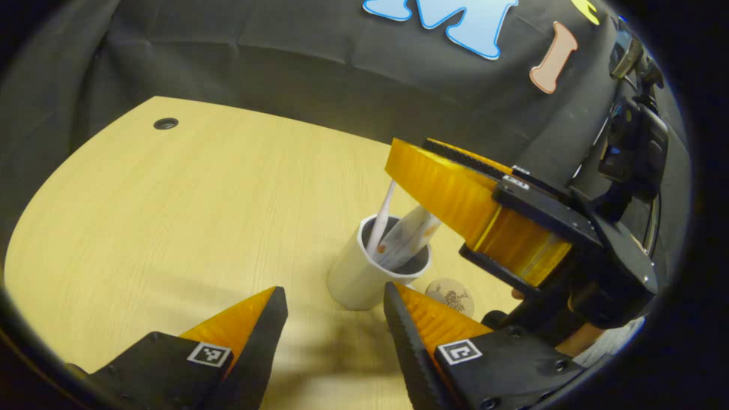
the toothpaste at (407, 240) observed depth: 22.1 cm
the white cup at (365, 274) observed depth: 22.0 cm
the surface at (238, 169) observed depth: 36.7 cm
the round coaster at (450, 295) observed depth: 35.5 cm
the surface at (409, 77) observed depth: 55.6 cm
the desk at (194, 214) observed depth: 27.1 cm
camera range to the black cloth wall at (246, 57): 46.7 cm
